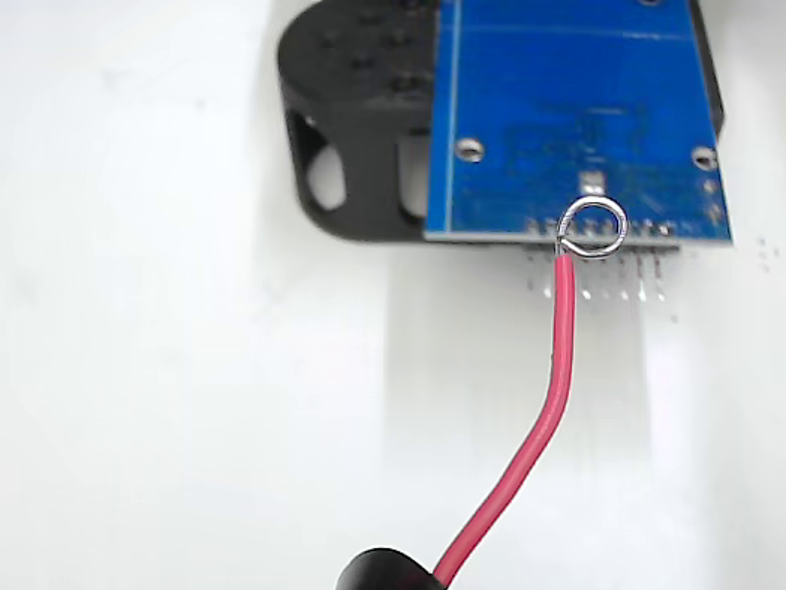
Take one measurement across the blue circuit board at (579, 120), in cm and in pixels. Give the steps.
Real size ≈ 8.8 cm
Endpoints: (433, 120), (710, 120)
Apparent size = 710 − 433 = 277 px
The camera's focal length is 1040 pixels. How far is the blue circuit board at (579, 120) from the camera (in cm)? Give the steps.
Distance from the camera = focal length × real size / apparent size = 1040 × 8.8 / 277 = 33.0 cm
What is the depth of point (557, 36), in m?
0.334
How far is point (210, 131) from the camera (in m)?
0.406
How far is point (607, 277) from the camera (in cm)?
37.2
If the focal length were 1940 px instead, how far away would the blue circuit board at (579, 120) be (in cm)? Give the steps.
Distance from the camera = focal length × real size / apparent size = 1940 × 8.8 / 277 = 61.6 cm
